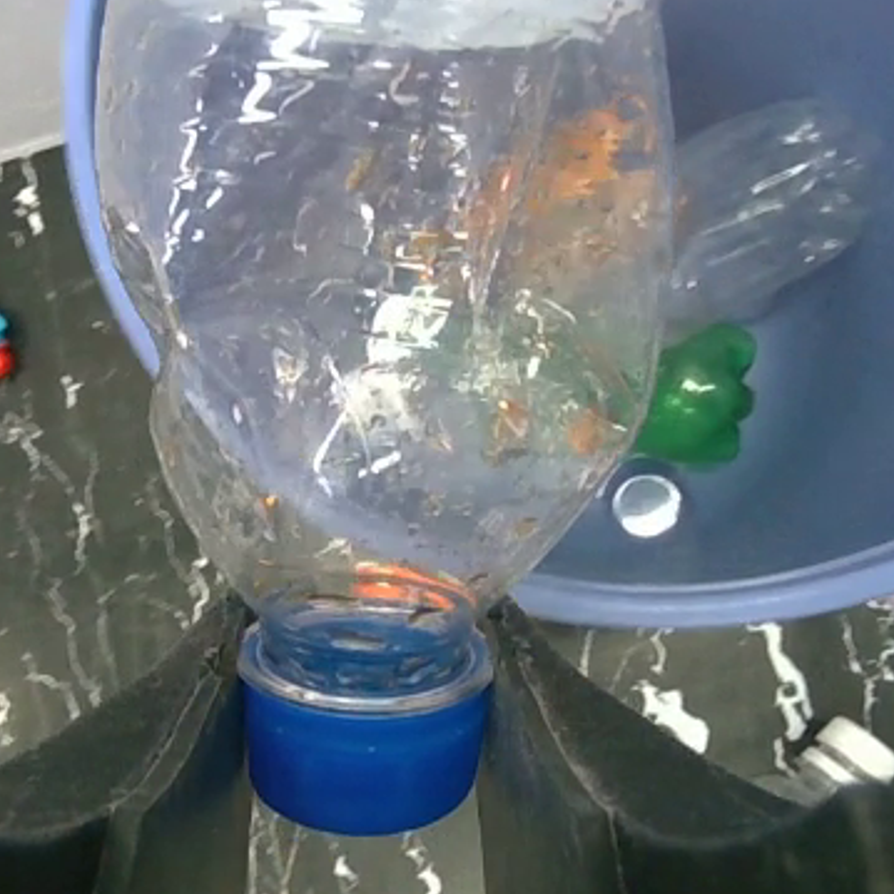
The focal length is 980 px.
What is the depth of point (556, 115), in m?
0.087
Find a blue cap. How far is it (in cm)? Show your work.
Pixel: (374, 770)
Endpoints: (247, 730), (481, 738)
Span in pixels = sqrt((481 - 247)^2 + (738 - 730)^2) = 234 px
Actual span: about 2.7 cm
Depth = focal length * actual span / span in pixels = 980 * 2.7 / 234 = 11.3 cm
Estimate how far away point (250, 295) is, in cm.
9.1
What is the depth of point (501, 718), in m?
0.113
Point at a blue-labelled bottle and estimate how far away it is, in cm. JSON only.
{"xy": [387, 118], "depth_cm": 8.4}
